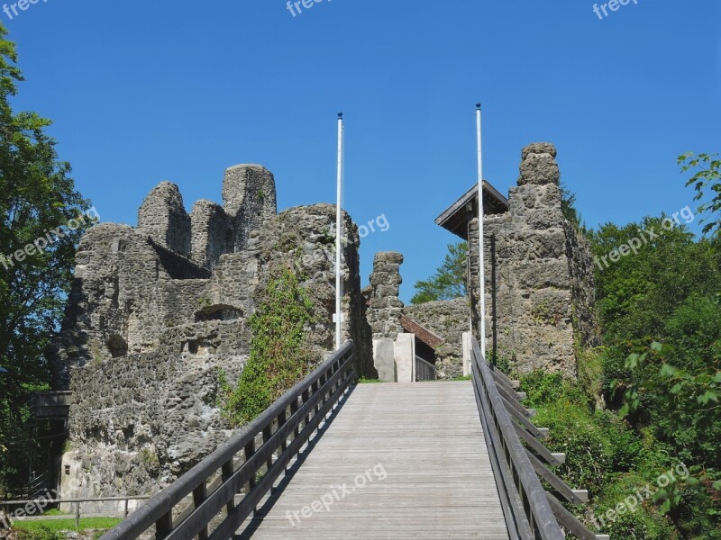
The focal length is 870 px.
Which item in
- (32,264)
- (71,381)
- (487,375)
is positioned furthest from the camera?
(32,264)

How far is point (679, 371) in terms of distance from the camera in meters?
8.37

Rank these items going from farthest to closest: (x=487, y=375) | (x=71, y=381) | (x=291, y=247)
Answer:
(x=71, y=381), (x=291, y=247), (x=487, y=375)

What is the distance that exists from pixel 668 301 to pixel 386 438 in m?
27.4

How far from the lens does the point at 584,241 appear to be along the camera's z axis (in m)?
19.9

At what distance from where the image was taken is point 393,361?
23594mm

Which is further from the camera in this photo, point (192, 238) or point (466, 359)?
point (192, 238)

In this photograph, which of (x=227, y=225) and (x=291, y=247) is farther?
(x=227, y=225)

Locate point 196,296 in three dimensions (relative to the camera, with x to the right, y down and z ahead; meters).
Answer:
(-5.35, 0.87, 28.39)

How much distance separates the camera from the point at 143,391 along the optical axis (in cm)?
2027

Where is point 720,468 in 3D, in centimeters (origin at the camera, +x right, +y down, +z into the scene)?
(861, 475, 2077)

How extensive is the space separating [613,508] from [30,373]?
2070cm

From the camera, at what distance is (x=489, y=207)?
78.6 ft

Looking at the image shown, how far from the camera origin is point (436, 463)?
9828 millimetres

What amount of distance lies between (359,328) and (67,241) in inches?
841

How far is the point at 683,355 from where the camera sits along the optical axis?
24.0 metres

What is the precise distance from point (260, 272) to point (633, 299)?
91.1 ft

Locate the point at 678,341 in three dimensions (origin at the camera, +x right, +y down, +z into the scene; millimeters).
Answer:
(9339, 2106, 25531)

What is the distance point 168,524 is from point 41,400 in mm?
19817

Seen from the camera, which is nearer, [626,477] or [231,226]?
[626,477]

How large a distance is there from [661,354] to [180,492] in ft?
16.3

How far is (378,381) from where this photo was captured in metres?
17.8

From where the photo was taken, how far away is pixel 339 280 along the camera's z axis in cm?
1566
